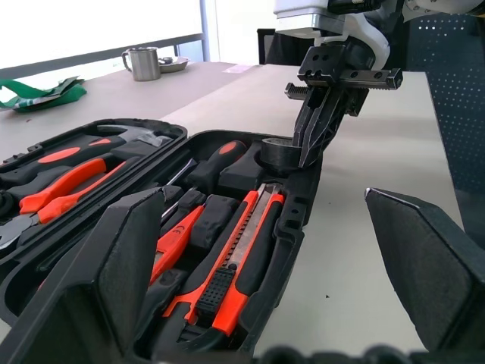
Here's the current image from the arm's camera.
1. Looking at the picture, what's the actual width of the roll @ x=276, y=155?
The width across the roll @ x=276, y=155 works out to 38 millimetres.
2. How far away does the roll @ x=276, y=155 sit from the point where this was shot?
Measured from the camera, the roll @ x=276, y=155 is 259 millimetres away.
